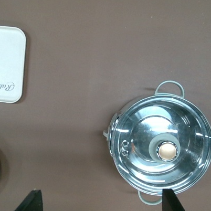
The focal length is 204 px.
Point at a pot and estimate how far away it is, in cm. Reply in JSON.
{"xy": [162, 150], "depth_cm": 42.1}
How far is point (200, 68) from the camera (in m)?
0.593
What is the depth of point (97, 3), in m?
0.586
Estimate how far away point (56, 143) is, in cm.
61.5
